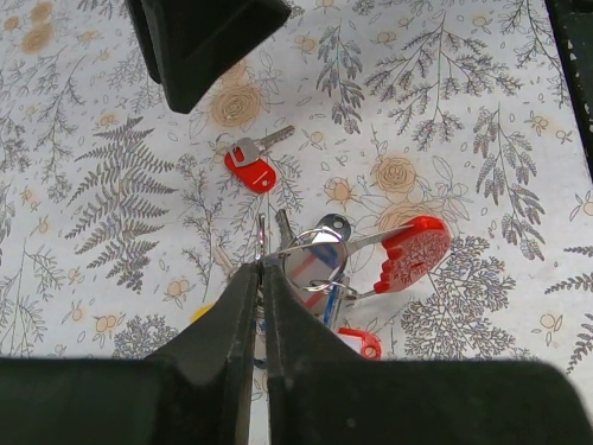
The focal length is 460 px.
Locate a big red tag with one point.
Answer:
(409,252)

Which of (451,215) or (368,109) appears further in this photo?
(368,109)

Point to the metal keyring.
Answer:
(316, 259)

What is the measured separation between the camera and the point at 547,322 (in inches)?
10.24

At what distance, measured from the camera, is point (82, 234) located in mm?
357

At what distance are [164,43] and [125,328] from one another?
0.204m

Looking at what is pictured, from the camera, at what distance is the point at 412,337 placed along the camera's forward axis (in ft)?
0.896

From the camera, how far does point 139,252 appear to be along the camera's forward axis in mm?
338

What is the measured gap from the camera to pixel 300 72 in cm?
36.5

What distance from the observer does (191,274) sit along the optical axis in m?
0.321

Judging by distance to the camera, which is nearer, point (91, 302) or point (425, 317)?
point (425, 317)

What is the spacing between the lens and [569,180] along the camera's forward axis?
0.937ft

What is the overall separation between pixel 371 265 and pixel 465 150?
0.099 meters

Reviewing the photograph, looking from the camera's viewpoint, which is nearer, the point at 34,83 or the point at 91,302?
the point at 91,302

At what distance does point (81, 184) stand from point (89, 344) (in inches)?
5.36

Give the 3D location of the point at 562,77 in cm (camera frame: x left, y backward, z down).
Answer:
(-17.7, -31.2, -9.6)

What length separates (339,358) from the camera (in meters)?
0.078

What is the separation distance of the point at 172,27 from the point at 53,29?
0.359m

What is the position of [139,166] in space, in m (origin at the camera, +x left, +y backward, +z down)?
(0.128, -0.368, -0.045)
